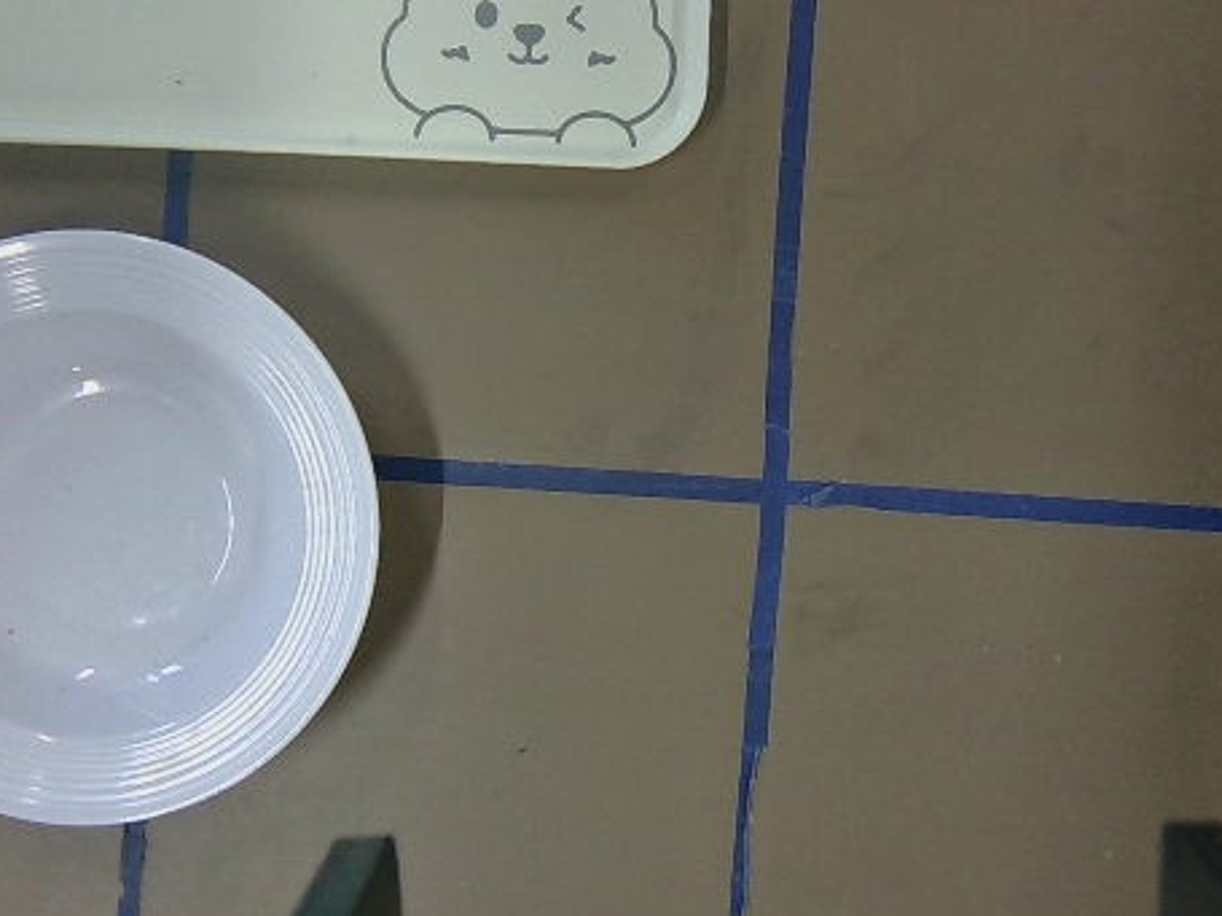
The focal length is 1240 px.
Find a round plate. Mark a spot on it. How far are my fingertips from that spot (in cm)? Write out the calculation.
Where the fingertips would meet: at (774, 866), depth ≈ 16.0 cm
Round plate: at (98, 476), depth ≈ 49.4 cm
Ahead = object depth - fingertip depth = 49.4 - 16.0 = 33.4 cm
Right of the fingertips ≈ -24.7 cm
Down from the fingertips ≈ -2.9 cm
Straight-line distance = √(ahead² + right² + down²) = √(33.4² + (-24.7)² + (-2.9)²) = 41.6 cm
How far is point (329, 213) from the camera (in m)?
0.499
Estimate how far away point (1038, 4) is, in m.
0.500
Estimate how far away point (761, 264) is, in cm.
50.1
